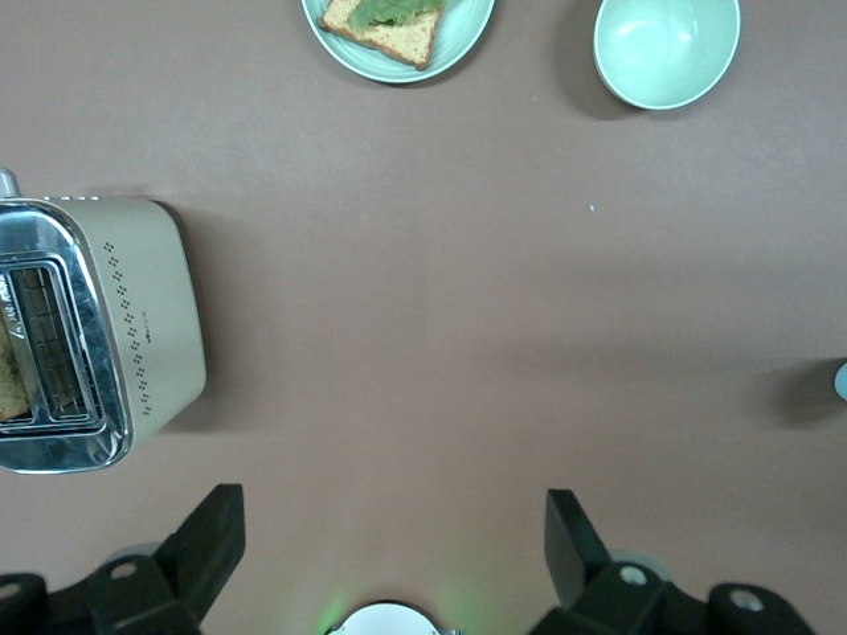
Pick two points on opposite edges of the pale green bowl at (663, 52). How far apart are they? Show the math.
Actual size ≈ 12.8 cm
Edge pixels: (594, 54), (733, 54)
Size in pixels = 733 - 594 = 139 px
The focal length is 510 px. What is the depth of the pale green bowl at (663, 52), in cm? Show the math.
Depth = focal length * actual size / size in pixels = 510 * 12.8 / 139 = 47.0 cm
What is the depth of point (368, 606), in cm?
70.7
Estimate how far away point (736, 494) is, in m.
0.653
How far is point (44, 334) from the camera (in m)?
0.452
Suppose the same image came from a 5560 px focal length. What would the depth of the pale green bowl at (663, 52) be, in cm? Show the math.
Depth = focal length * actual size / size in pixels = 5560 * 12.8 / 139 = 512.0 cm
